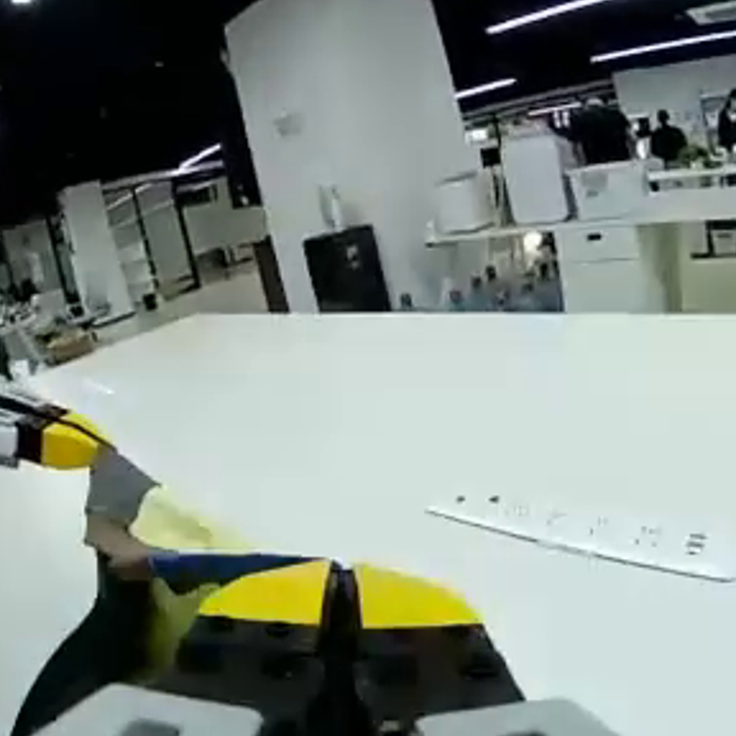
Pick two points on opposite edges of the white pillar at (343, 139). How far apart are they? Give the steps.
True size ≈ 137.0 cm
Opposite edges: (254, 160), (459, 112)
Size in the image = sqrt((459 - 254)^2 + (160 - 112)^2) = 211 px
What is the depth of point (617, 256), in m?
2.000
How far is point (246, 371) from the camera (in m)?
1.104
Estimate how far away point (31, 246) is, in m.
5.268
